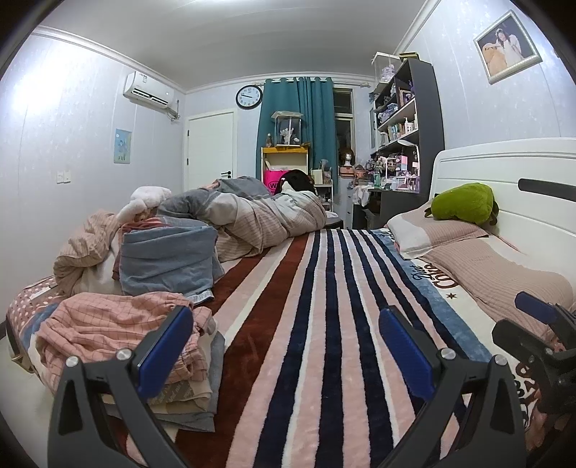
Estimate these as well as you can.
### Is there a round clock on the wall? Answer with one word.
Yes

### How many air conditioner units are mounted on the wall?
There is one air conditioner unit on the wall.

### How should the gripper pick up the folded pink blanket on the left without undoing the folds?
Support it from underneath and keep it level.

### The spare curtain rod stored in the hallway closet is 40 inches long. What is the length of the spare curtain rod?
The spare curtain rod is 40 inches long.

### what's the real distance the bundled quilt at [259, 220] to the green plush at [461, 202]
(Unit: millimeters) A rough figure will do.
~938 mm

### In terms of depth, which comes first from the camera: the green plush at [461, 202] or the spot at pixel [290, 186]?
the green plush at [461, 202]

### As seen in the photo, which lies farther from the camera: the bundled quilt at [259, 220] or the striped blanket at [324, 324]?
the bundled quilt

